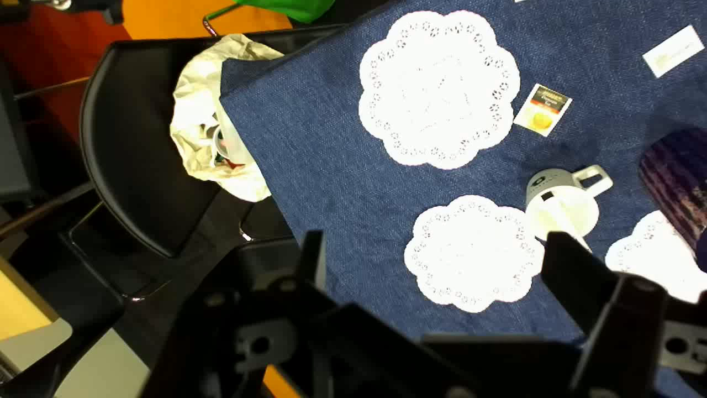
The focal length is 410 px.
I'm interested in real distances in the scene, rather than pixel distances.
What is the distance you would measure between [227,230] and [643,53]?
160.7cm

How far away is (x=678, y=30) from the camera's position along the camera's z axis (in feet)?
1.704

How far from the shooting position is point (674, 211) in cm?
50.0

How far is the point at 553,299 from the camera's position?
0.759 m

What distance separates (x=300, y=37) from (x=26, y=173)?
79.3 centimetres

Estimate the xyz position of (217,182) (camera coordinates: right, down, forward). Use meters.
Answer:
(-0.356, -0.045, 1.036)

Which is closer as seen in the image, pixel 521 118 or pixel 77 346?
pixel 521 118

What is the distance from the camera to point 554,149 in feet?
2.066

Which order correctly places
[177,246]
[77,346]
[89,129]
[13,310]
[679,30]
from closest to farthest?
1. [679,30]
2. [89,129]
3. [177,246]
4. [13,310]
5. [77,346]

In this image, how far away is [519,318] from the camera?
0.799 metres

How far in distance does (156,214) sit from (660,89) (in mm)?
941

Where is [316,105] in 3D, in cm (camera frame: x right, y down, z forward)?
(-6.7, -15.9, 68.0)

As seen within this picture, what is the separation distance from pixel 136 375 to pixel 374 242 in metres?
2.176

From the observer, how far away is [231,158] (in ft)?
2.950

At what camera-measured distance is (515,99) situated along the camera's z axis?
60.3 centimetres

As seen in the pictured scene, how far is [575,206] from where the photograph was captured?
23.31 inches

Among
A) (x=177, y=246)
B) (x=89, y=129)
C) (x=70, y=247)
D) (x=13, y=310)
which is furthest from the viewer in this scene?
(x=70, y=247)

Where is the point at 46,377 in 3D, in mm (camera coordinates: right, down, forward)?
(-918, 527, 1201)

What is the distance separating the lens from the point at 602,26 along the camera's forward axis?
533 mm

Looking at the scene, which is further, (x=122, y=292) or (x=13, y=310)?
(x=122, y=292)

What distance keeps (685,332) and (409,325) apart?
2.630 feet

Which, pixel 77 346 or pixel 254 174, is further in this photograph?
pixel 77 346

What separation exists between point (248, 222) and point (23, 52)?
1.288 meters
